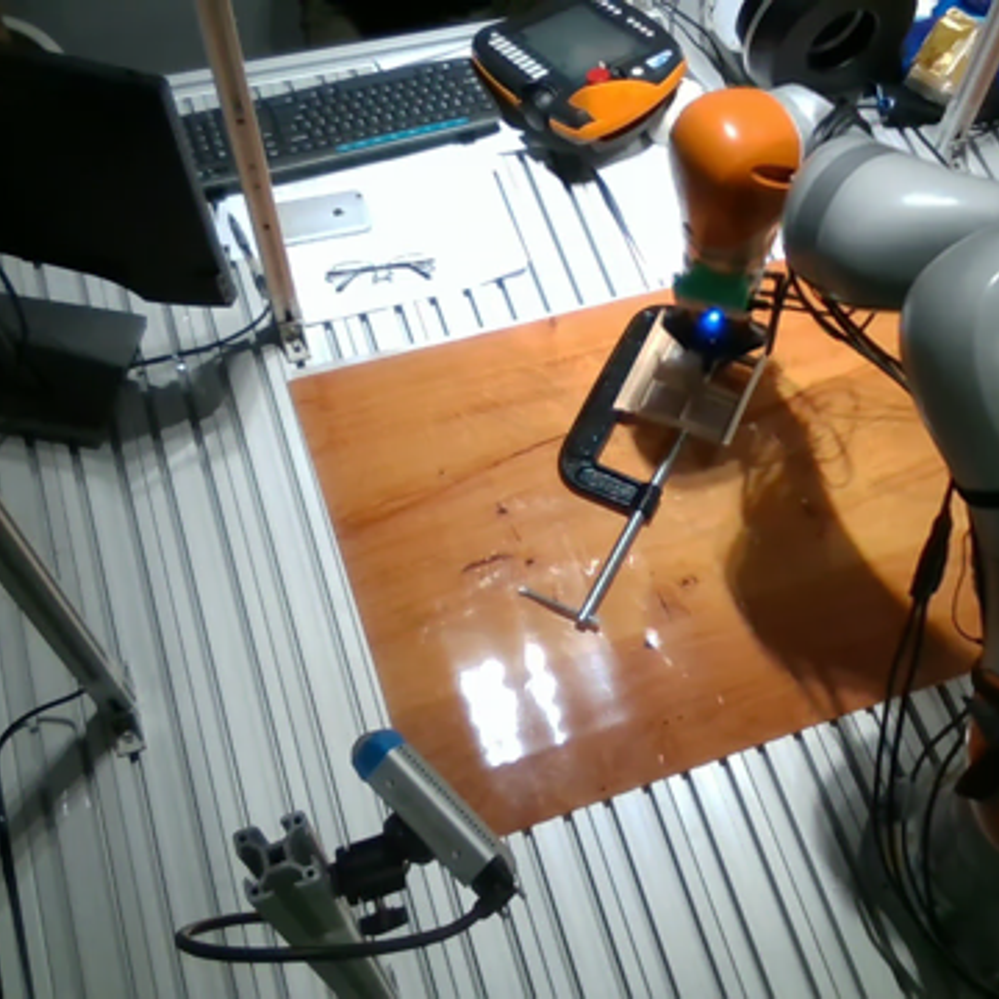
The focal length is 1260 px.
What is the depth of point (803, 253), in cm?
106.8
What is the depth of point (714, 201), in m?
1.184
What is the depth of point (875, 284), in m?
1.027
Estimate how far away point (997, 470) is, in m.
0.907
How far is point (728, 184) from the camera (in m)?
1.160
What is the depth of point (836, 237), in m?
1.024
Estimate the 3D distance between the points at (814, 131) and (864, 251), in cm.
24.1
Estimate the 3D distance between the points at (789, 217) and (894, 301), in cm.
11.8
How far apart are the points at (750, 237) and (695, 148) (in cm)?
11.7
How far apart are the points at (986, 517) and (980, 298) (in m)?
0.180
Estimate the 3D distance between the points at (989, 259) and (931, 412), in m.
0.115
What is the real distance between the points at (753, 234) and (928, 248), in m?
0.270
